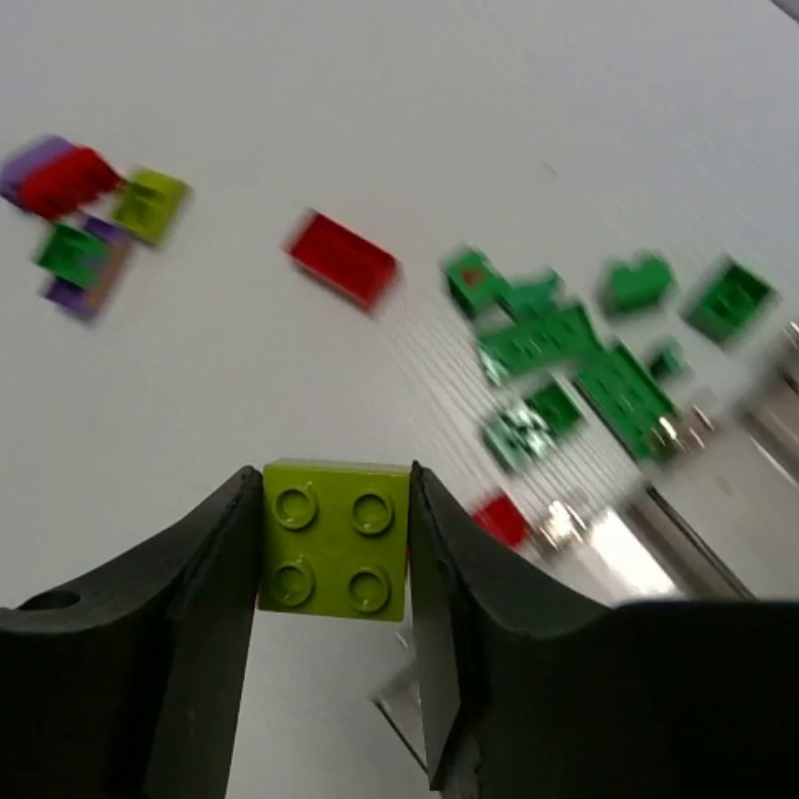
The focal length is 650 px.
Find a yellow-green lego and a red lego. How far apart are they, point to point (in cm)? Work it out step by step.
Yellow-green lego: at (337, 516), depth ≈ 13.4 cm
Red lego: at (328, 250), depth ≈ 38.4 cm
Offset in the image plane ≈ 11.7 cm
Depth offset = 38.4 - 13.4 = 25.0 cm
Straight-line distance = sqrt(offset in the image plane^2 + depth offset^2) = sqrt(11.7^2 + 25.0^2) = 27.6 cm
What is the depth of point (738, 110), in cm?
37.5
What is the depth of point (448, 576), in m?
0.086
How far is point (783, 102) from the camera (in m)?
0.371
